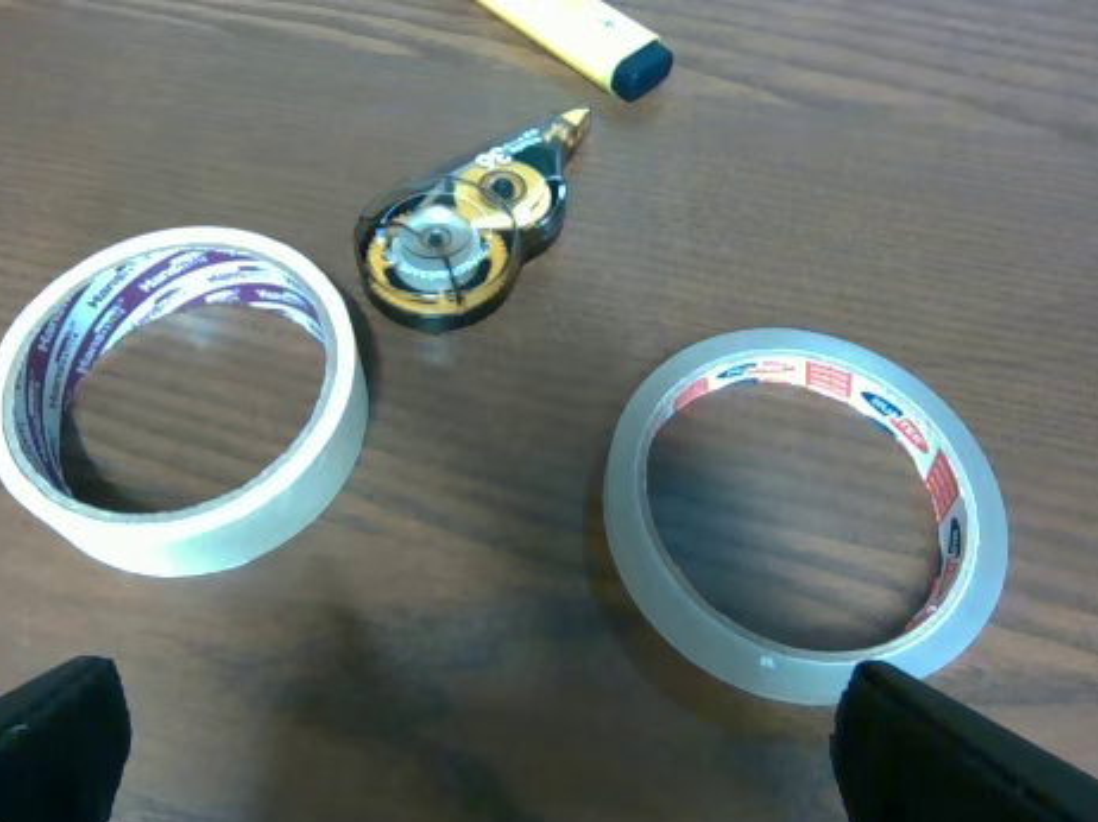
1. Which vertical rule-of-thirds line is the white tape roll at <200, 264> nearer to: right or left?
Left.
2. Does nudging the white tape roll at <200, 264> on its left side, as the camera sees it, move it farther or closer, relative to the black-and-gold correction-tape dispenser at <450, 234>?
Closer.
